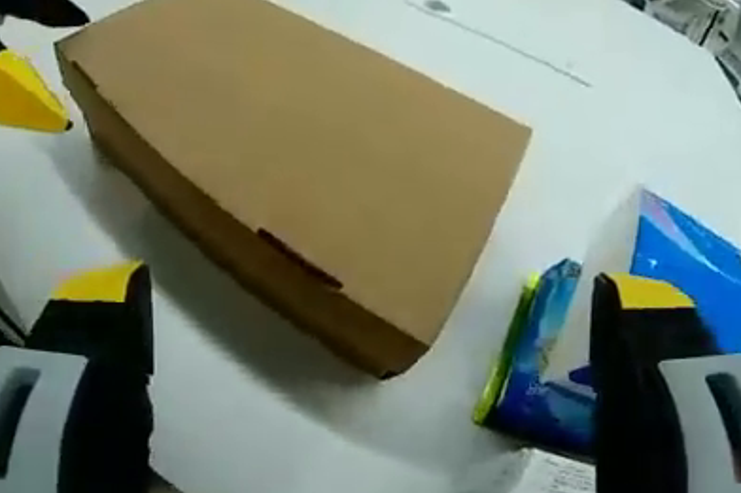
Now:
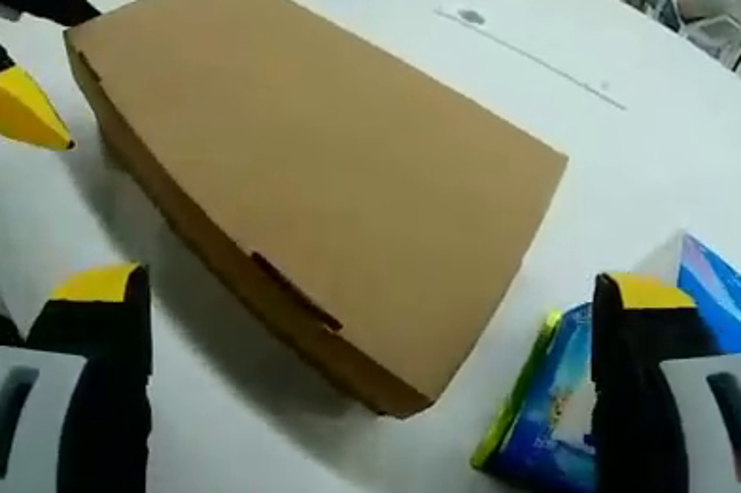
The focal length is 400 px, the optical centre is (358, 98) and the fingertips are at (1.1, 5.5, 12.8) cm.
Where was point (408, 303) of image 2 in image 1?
[398, 263]
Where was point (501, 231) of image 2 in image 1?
[473, 200]
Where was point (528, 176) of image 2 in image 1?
[496, 149]
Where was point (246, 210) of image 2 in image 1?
[249, 196]
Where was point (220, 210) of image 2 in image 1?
[225, 196]
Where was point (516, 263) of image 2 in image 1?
[489, 227]
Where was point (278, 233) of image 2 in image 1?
[278, 211]
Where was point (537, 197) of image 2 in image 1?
[505, 166]
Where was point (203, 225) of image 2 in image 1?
[207, 212]
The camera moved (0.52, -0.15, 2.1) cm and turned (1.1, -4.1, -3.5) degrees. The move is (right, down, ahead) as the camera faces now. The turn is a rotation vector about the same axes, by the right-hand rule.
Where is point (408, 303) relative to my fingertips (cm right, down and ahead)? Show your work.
Match in image 1: (398, 263)
Lens distortion: too large to triangulate
Depth by eye ≈ 12.6 cm
Right of the camera ≈ 1.7 cm
Down from the camera ≈ 7.2 cm
From the fingertips = (right, down, depth) - fingertips = (1.7, 7.2, 12.6) - (1.1, 5.5, 12.8) = (0.6, 1.7, -0.2) cm
Is that point where the fingertips would close? maybe
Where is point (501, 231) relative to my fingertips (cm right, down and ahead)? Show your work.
Match in image 1: (473, 200)
Lens distortion: too large to triangulate
Depth by eye ≈ 15.6 cm
Right of the camera ≈ 6.1 cm
Down from the camera ≈ 5.7 cm
From the fingertips = (right, down, depth) - fingertips = (6.1, 5.7, 15.6) - (1.1, 5.5, 12.8) = (5.0, 0.2, 2.8) cm
Is that point where the fingertips would close? no
